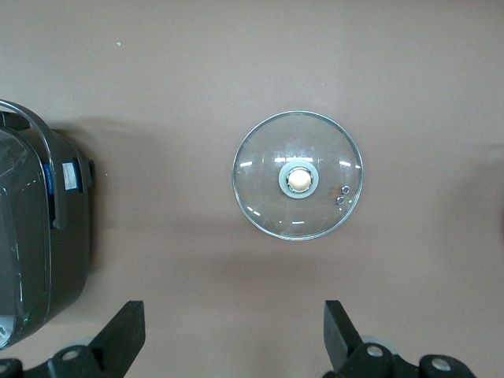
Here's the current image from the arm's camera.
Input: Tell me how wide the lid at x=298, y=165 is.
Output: The breadth of the lid at x=298, y=165 is about 24.0 cm.
